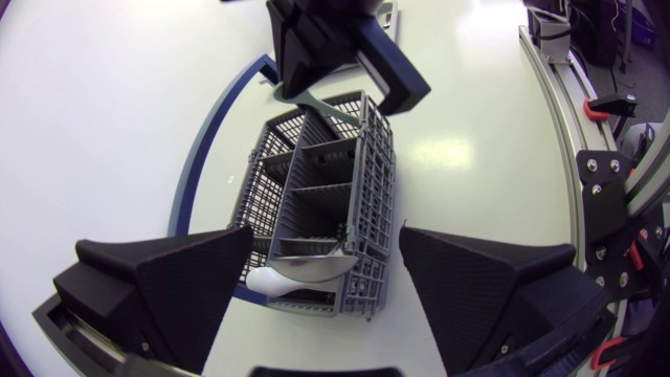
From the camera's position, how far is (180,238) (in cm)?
6.4

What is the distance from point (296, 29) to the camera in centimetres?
12.5

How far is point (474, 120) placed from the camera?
0.278m

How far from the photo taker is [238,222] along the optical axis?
254 millimetres

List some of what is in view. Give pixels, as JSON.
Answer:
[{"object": "grey mesh basket", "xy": [326, 179]}]

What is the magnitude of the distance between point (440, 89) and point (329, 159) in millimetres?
232

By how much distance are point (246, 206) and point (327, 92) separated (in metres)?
0.320

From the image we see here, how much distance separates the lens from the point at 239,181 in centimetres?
49.8

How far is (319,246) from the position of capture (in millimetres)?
193

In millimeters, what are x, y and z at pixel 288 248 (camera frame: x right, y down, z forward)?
(-34, 73, 213)

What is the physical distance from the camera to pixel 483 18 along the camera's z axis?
14.10 inches

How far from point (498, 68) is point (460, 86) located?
86 millimetres

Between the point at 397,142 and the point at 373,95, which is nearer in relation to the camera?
the point at 397,142

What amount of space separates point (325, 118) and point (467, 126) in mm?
196

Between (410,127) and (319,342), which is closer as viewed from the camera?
(319,342)

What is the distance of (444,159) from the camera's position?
27.9 cm

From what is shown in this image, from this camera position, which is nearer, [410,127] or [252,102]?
[410,127]

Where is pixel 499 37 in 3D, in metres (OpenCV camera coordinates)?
(0.340, -0.261, 0.313)
